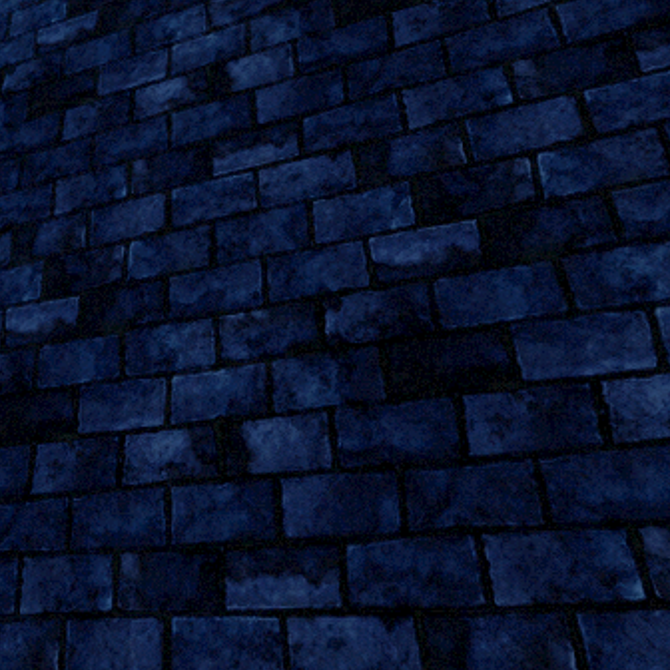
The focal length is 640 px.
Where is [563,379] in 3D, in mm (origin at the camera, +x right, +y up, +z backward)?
(629, -113, -1943)

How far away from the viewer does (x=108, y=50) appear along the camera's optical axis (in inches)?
108

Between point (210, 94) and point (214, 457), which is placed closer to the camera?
point (214, 457)

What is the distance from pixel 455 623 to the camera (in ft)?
6.06

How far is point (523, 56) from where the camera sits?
7.34 feet

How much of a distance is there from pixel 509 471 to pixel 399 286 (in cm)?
63

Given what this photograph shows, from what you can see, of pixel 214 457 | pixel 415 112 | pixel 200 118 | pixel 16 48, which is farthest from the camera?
pixel 16 48

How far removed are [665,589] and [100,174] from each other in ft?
7.64

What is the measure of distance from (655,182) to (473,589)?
1.29 meters

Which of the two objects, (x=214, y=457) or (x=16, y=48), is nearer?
(x=214, y=457)

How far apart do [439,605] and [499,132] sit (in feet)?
4.80

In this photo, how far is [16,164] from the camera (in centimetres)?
268

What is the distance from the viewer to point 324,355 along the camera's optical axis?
6.95 ft

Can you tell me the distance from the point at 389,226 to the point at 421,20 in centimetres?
86

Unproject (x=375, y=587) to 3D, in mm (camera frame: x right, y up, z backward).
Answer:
(98, -690, -1909)

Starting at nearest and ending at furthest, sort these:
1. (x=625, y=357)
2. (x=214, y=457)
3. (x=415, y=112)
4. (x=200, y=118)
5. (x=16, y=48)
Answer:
(x=625, y=357)
(x=214, y=457)
(x=415, y=112)
(x=200, y=118)
(x=16, y=48)

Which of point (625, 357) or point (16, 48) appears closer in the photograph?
point (625, 357)

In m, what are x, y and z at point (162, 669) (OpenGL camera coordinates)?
(-0.53, -0.98, -1.98)

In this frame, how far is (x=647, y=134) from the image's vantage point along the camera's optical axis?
207 cm

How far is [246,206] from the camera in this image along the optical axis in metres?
2.34

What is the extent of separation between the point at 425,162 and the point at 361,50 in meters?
0.57

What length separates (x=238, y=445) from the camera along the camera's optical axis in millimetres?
2102

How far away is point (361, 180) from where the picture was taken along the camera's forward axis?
2.25 meters
